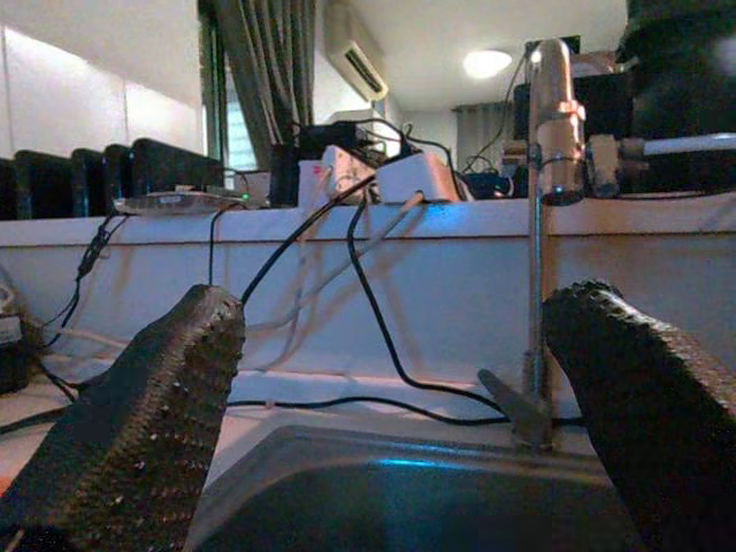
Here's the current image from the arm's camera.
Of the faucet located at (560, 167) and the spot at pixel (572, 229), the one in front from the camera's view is the faucet located at (560, 167).
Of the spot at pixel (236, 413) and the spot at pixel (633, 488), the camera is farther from the spot at pixel (236, 413).
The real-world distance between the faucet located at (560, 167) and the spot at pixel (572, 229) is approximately 231 mm.
